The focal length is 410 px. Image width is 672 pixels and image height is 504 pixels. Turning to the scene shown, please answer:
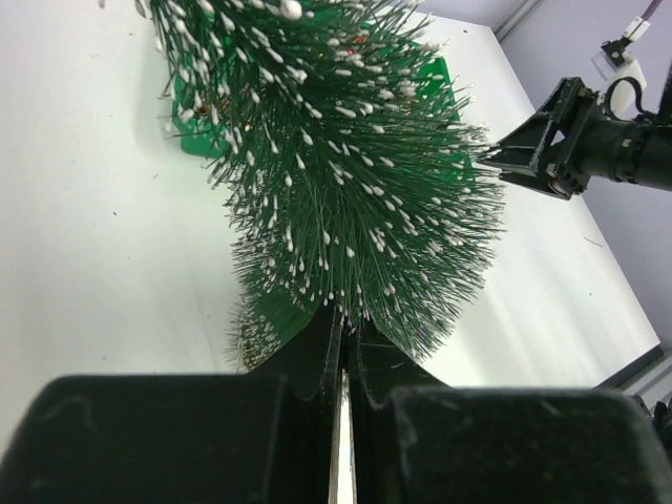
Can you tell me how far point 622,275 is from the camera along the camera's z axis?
2.408ft

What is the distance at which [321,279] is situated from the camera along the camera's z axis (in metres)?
0.125

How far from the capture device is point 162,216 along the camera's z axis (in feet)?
1.285

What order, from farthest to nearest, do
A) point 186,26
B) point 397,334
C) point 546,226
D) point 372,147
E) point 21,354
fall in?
point 546,226, point 21,354, point 397,334, point 372,147, point 186,26

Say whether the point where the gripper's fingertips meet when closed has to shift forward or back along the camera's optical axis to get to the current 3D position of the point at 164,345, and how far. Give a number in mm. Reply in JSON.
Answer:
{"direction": "forward", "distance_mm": 200}

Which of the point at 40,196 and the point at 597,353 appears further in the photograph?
the point at 597,353

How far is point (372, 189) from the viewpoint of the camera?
0.358 ft

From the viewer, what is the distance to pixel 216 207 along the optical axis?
0.421 meters

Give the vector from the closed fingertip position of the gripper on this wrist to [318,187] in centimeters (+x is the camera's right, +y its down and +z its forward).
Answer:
(-0.7, -3.6, -4.0)

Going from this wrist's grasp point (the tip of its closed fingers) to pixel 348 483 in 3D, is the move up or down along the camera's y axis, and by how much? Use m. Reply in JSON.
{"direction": "down", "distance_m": 0.191}

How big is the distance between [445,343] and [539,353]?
0.164 m

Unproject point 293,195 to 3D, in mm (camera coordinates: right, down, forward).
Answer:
(-13, -16, 113)

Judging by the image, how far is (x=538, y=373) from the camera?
0.541 m

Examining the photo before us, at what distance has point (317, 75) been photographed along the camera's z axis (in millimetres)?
94

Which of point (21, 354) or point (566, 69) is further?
point (566, 69)

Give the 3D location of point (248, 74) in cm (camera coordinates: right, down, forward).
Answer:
(-2.1, -4.0, 9.1)

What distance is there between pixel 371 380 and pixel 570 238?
2.427 ft

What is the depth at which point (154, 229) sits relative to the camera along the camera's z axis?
0.384 meters

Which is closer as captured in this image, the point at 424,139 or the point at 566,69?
the point at 424,139

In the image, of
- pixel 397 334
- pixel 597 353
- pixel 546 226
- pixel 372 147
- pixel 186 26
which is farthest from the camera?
pixel 546 226

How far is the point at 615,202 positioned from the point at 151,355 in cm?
82.9

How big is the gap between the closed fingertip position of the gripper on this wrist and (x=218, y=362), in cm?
25.4

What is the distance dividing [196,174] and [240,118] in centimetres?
35.4

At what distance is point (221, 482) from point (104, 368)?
0.353 metres

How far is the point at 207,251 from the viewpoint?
39.9cm

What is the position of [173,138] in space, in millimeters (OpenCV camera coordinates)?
(-176, -120, 429)

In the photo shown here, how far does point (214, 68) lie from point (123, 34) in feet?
1.524
